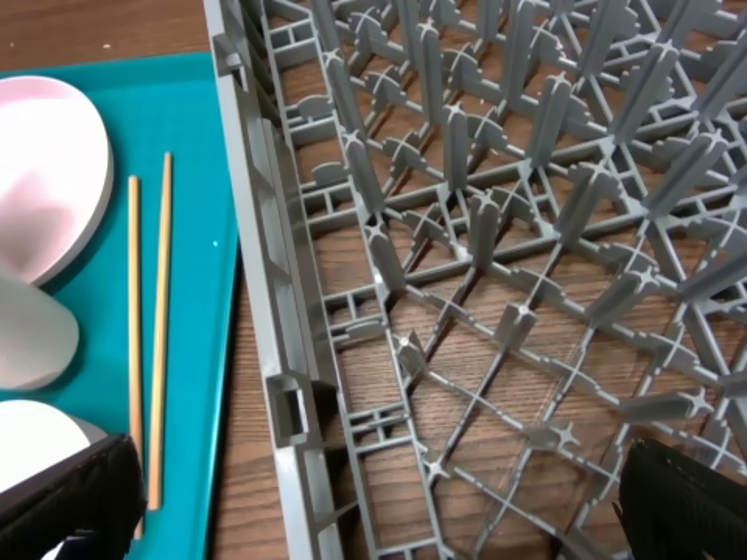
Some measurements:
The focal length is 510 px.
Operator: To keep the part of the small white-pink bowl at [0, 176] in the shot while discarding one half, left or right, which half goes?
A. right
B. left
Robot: A
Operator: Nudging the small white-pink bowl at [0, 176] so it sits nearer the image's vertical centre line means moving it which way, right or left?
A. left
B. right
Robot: B
